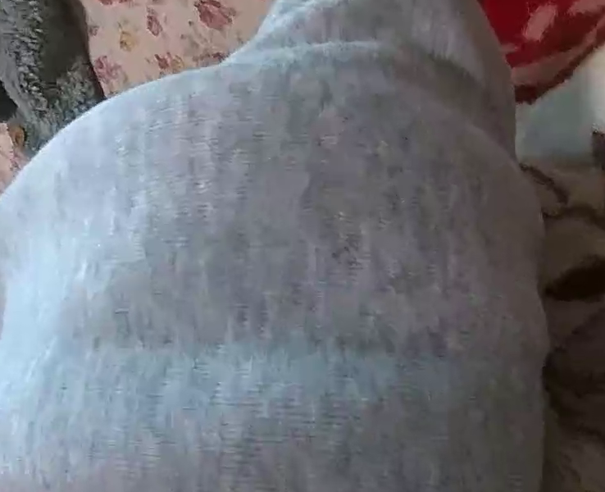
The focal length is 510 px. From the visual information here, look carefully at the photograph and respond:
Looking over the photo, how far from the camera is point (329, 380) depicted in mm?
65

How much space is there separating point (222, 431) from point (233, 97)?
5.1 cm

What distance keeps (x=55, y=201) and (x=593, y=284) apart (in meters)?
0.13

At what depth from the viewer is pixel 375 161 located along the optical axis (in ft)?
0.25

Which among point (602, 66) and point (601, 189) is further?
point (602, 66)

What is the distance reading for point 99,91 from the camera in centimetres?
46.0

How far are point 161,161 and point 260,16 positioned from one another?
0.964ft

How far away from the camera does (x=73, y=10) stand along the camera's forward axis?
16.72 inches

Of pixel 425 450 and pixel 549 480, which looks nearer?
pixel 425 450

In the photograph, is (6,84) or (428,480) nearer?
(428,480)

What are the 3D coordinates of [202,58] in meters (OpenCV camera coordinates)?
(-0.072, -0.153, 0.379)

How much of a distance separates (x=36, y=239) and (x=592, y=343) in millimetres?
130

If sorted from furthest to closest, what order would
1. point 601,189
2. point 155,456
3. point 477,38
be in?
1. point 601,189
2. point 477,38
3. point 155,456

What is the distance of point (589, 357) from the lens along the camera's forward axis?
0.11 meters

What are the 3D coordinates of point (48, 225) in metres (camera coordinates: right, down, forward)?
(-0.050, -0.006, 0.093)

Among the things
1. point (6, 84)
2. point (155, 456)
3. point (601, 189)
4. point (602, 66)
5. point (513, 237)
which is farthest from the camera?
point (6, 84)

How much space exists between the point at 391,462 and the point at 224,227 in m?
0.04

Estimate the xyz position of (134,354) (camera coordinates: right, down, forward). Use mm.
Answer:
(-25, 16, 71)

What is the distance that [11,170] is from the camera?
0.67 metres

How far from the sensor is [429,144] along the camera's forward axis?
8.1 centimetres

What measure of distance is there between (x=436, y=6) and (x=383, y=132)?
45mm

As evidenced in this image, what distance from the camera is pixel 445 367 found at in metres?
0.07

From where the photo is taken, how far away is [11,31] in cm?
39.8
